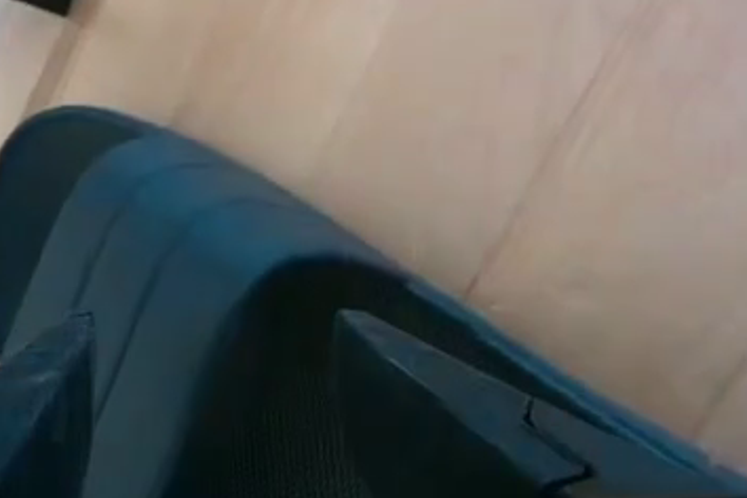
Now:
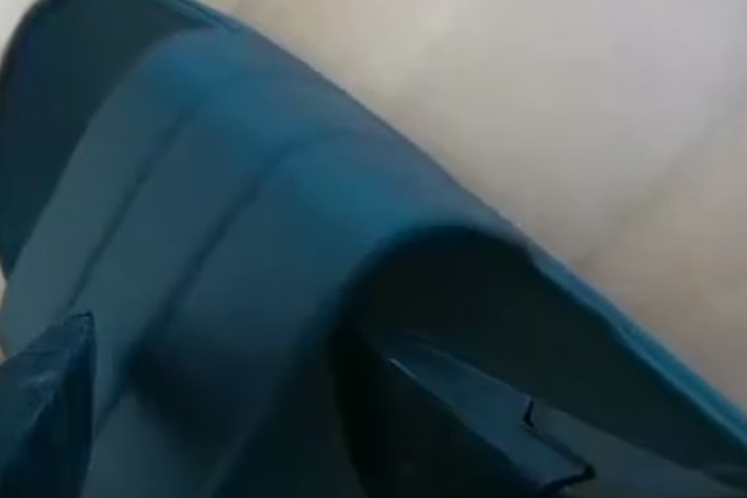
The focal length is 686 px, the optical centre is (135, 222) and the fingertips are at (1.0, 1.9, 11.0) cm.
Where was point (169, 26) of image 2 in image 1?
[117, 139]
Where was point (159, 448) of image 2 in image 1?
[115, 466]
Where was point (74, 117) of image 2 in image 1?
[45, 218]
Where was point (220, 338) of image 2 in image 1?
[159, 363]
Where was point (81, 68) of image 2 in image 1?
[50, 182]
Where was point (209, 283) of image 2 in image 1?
[147, 325]
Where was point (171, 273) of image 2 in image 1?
[121, 322]
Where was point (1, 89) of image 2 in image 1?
out of view
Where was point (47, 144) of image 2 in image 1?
[28, 248]
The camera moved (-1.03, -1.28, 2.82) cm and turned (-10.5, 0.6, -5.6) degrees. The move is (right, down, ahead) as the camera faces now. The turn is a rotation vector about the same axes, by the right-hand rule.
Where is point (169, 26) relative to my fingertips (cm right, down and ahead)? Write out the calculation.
In image 1: (117, 139)
Lens distortion: small
Without the rotation = (117, 139) rotated by (10.5, -0.6, 5.6) degrees = (124, 5)
Parallax in x = 124 - 169 = -45 px
Pixels from centre = 124 - 135 = -11 px
Depth = (focal length × move right - pixels from centre × move ahead) / parallax = (686 × (-1.03) - (-11) × 2.82) / (-45) = (-706.58 - (-31.02)) / (-45) = -675.56 / (-45) = 15.0 cm
Right of the camera = (x - centre x) × depth / focal length = (169 - 135) × 15.0 / 686 = 0.7 cm
Down from the camera = (y - centre y) × depth / focal length = (26 - 222) × 15.0 / 686 = -4.3 cm
From the fingertips = (right, down, depth) - fingertips = (0.7, -4.3, 15.0) - (1.0, 1.9, 11.0) = (-0.3, -6.2, 4.0) cm
If I closed now, would that point be between the fingertips? no
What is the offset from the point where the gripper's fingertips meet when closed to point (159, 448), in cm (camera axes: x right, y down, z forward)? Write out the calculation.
In image 1: (115, 466)
Lens distortion: small
Without the rotation = (115, 466) rotated by (10.5, -0.6, 5.6) degrees = (92, 329)
Parallax in y = 329 - 448 = -119 px
Pixels from centre = 329 - 222 = 107 px
Depth = (focal length × move down - pixels from centre × move ahead) / parallax = (686 × (-1.28) - 107 × 2.82) / (-119) = (-878.08 - 301.74) / (-119) = -1179.82 / (-119) = 9.9 cm
Right of the camera = (x - centre x) × depth / focal length = (159 - 135) × 9.9 / 686 = 0.3 cm
Down from the camera = (y - centre y) × depth / focal length = (448 - 222) × 9.9 / 686 = 3.3 cm
From the fingertips = (right, down, depth) - fingertips = (0.3, 3.3, 9.9) - (1.0, 1.9, 11.0) = (-0.7, 1.4, -1.1) cm
If I closed now, would that point be between the fingertips? yes
